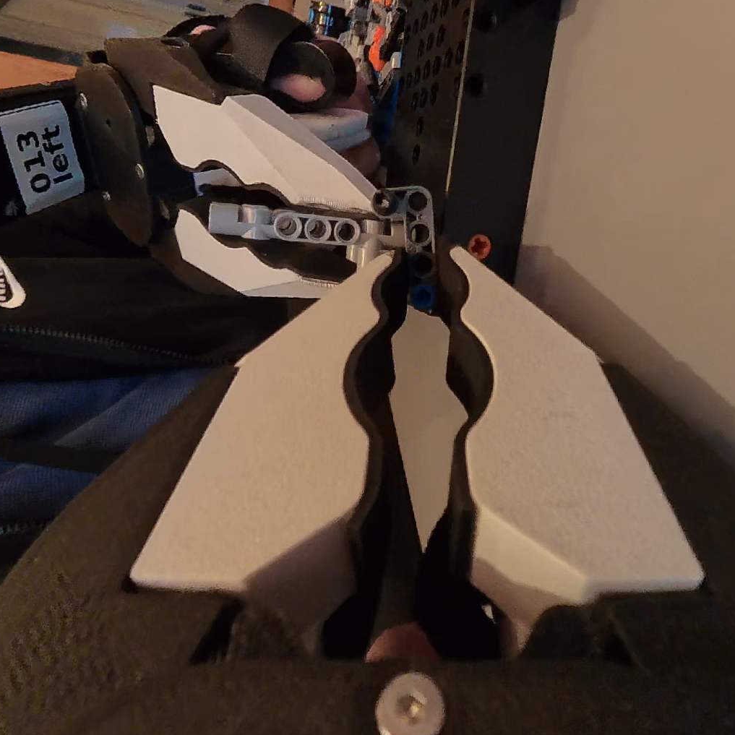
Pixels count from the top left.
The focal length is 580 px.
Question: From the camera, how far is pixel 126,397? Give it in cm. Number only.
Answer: 37.7

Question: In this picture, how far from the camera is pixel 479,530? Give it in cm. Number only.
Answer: 7.2

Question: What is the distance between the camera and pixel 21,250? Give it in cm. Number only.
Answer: 41.3

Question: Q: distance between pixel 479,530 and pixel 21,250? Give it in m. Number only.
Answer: 0.433

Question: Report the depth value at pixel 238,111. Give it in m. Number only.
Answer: 0.175

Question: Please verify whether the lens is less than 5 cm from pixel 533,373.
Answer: No.

